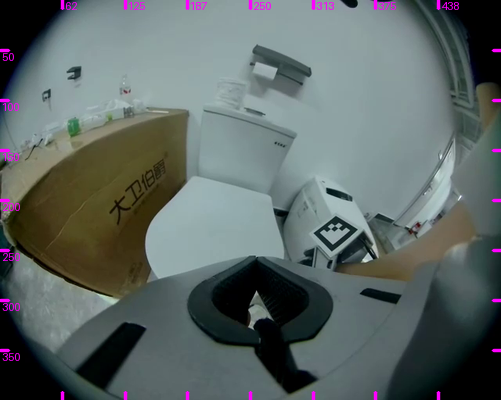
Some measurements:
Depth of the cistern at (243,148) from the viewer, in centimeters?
43.4

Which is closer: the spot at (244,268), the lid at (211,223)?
spot at (244,268)

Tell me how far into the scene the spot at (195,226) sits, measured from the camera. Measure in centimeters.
33.1

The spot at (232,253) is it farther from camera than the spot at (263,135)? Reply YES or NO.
NO

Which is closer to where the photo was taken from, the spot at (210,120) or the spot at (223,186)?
spot at (210,120)

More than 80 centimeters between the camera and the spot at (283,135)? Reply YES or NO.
NO

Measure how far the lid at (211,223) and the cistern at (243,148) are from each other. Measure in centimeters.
29.6

